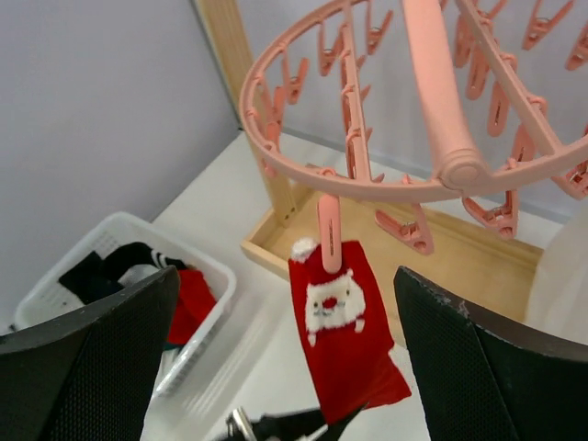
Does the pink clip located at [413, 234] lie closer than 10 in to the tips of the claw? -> Yes.
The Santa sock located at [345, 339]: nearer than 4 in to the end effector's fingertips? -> No.
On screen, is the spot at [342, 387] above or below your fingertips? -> Below.
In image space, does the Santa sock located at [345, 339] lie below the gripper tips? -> Yes.
